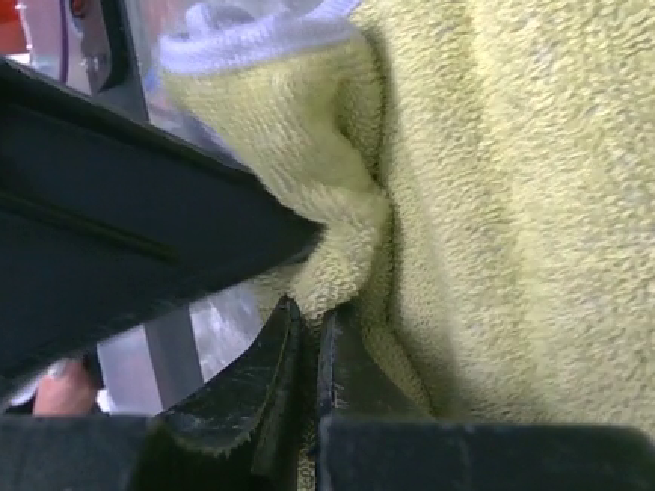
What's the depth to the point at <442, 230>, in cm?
11.5 cm.
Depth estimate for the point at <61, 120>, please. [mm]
It's roughly 119 mm from the lens.
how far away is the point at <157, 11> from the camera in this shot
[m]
It's 0.279 m away.
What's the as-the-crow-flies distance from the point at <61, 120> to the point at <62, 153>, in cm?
About 0.7 cm apart.
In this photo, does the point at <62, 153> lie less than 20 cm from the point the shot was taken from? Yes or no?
Yes.
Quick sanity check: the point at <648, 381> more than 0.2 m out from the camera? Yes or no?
No.
